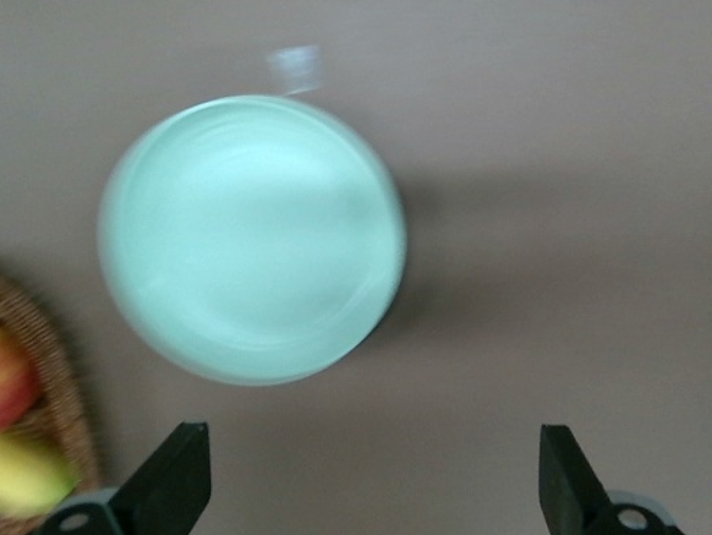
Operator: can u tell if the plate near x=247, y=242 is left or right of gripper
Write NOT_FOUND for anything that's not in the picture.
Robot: left
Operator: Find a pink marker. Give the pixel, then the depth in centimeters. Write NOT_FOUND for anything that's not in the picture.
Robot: NOT_FOUND
